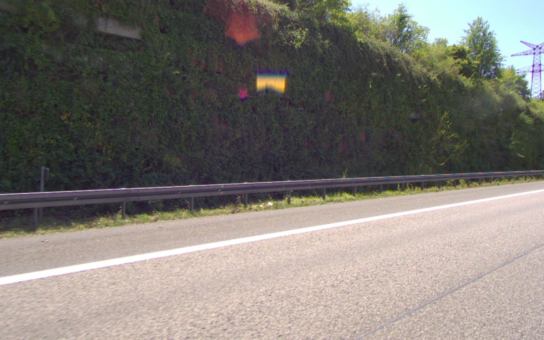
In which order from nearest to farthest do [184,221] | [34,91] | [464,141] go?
1. [184,221]
2. [34,91]
3. [464,141]

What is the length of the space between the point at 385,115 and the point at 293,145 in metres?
8.56

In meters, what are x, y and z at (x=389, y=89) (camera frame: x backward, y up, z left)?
(-24.67, 4.73, -7.14)

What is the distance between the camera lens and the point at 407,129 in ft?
84.8

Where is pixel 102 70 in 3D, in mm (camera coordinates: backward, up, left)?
(-12213, 3061, 5417)

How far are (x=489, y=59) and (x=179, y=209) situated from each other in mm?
44645

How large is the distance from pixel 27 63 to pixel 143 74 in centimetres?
345

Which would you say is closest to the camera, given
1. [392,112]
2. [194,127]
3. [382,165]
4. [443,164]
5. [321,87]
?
[194,127]

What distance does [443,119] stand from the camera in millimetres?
28461

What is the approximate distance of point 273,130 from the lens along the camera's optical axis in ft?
55.6

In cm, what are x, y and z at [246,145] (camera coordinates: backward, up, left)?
(-1558, 95, 103)

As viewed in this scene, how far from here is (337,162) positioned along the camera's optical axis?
19.9 m

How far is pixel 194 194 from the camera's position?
1056 centimetres

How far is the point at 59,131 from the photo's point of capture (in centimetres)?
1099

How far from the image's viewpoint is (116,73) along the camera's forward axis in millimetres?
12619

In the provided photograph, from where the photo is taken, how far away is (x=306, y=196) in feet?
53.4

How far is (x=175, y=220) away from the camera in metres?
9.42

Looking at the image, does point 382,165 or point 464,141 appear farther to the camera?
point 464,141

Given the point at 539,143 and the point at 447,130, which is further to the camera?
the point at 539,143

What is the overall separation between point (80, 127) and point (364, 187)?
13.1m

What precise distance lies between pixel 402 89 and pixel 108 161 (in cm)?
1995

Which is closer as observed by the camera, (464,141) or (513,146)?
(464,141)

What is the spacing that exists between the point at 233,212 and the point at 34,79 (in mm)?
6671
